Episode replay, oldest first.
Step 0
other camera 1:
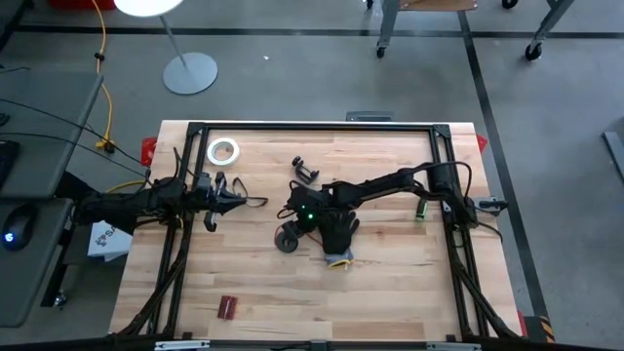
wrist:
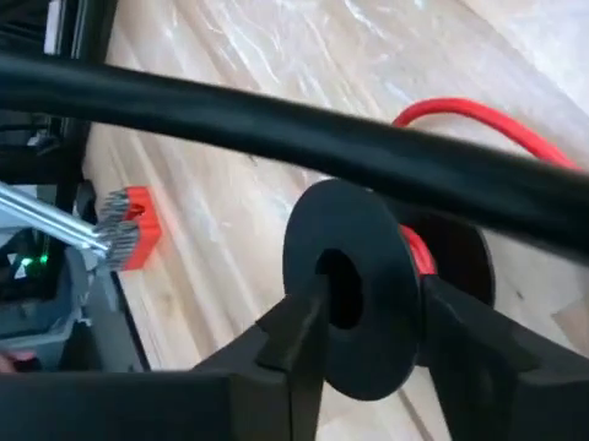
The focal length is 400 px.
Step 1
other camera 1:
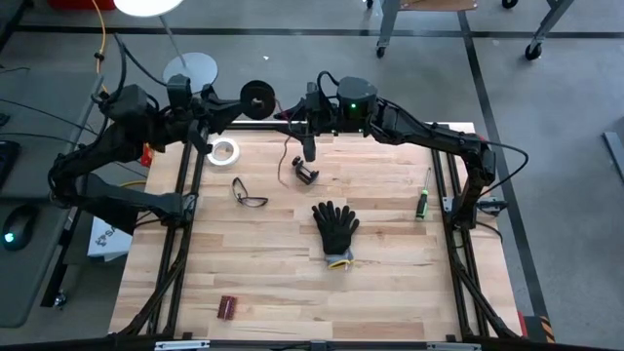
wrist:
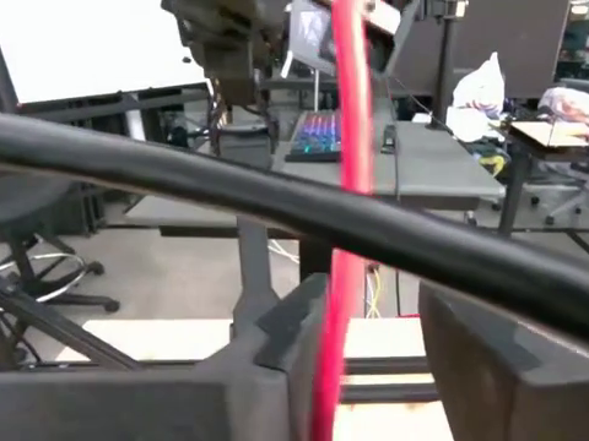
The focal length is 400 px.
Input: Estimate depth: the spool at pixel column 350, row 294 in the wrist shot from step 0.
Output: 0.118 m
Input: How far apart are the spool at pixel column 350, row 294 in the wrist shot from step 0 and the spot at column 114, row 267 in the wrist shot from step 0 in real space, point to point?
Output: 0.276 m
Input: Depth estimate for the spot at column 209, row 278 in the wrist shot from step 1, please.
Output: 2.288 m
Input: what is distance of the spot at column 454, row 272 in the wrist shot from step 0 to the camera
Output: 0.117 m
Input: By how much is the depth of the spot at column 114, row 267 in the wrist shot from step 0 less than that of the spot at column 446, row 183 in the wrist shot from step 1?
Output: 0.443 m
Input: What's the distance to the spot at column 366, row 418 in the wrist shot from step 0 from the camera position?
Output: 0.169 m
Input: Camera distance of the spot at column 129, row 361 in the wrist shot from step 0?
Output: 0.409 m
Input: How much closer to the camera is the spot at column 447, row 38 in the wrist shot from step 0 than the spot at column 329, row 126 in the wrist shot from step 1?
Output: 0.938 m
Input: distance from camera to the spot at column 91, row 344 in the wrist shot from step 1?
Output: 0.558 m
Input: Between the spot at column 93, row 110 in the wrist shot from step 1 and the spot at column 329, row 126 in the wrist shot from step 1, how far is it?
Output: 2.019 m
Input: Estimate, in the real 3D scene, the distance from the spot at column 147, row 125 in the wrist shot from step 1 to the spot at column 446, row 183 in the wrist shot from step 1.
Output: 2.810 m
